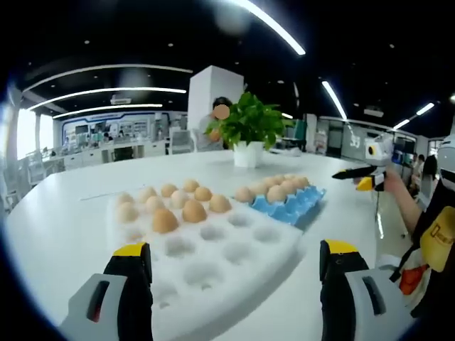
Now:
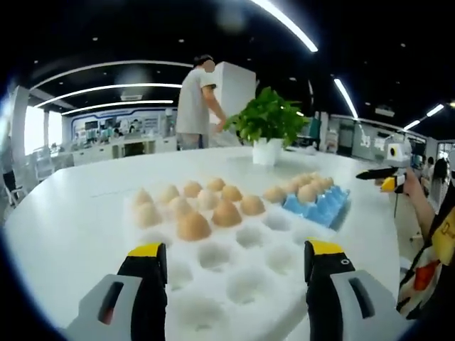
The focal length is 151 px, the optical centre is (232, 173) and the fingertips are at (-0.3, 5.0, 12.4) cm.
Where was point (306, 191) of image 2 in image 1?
[275, 191]
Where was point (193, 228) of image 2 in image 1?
[162, 223]
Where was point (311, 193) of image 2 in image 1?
[280, 193]
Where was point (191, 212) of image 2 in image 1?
[162, 209]
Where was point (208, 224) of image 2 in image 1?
[177, 220]
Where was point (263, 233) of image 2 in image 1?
[225, 229]
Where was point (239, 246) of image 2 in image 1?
[201, 240]
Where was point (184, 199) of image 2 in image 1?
[160, 199]
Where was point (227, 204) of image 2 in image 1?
[194, 203]
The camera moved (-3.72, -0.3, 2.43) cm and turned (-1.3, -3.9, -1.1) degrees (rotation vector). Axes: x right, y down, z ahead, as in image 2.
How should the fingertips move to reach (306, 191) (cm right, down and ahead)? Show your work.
Match in image 1: (275, 191)
Lens distortion: too large to triangulate
Estimated depth: about 26.7 cm
Right of the camera: about 14.3 cm
Down from the camera: about 3.6 cm
From the fingertips = (right, down, depth) - fingertips = (14.3, 3.6, 26.7) - (-0.3, 5.0, 12.4) = (14.6, -1.4, 14.3) cm
Between the fingers? no
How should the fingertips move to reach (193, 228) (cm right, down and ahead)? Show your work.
Match in image 1: (162, 223)
Lens distortion: too large to triangulate
Estimated depth: about 16.4 cm
Right of the camera: about -4.5 cm
Down from the camera: about 6.5 cm
From the fingertips = (right, down, depth) - fingertips = (-4.5, 6.5, 16.4) - (-0.3, 5.0, 12.4) = (-4.2, 1.5, 4.0) cm
Between the fingers? no
